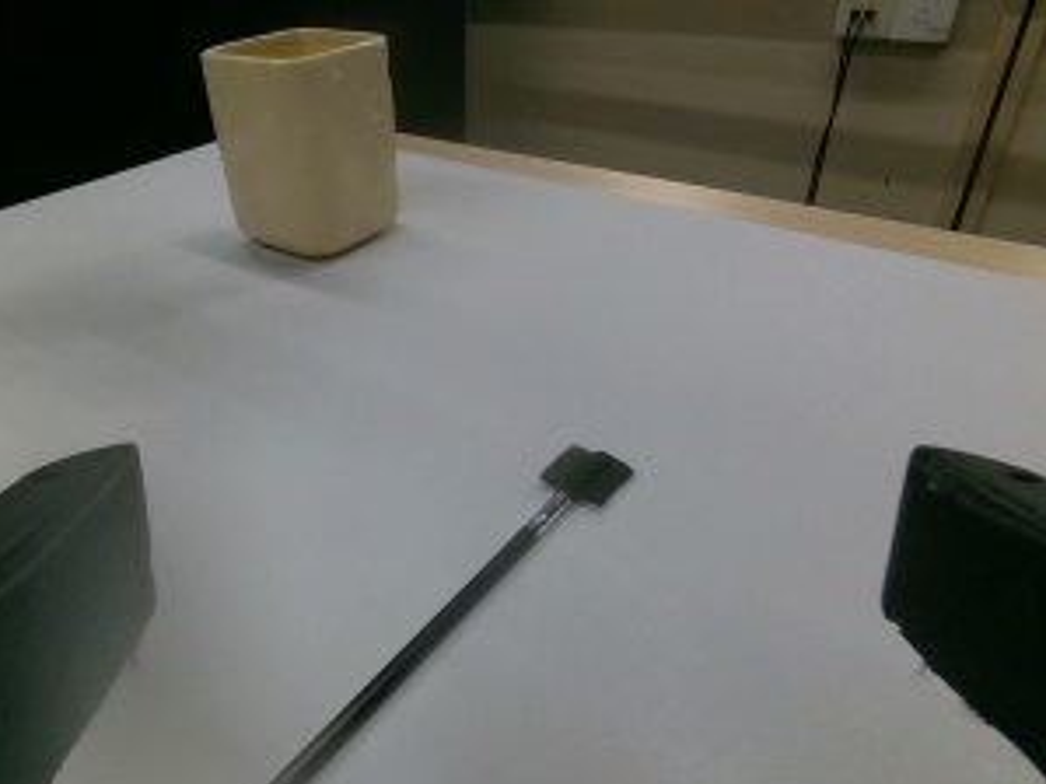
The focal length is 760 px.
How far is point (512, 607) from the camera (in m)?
0.226
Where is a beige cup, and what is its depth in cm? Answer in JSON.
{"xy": [302, 78], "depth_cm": 38.4}
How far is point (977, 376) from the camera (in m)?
0.307
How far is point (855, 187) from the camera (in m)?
1.378
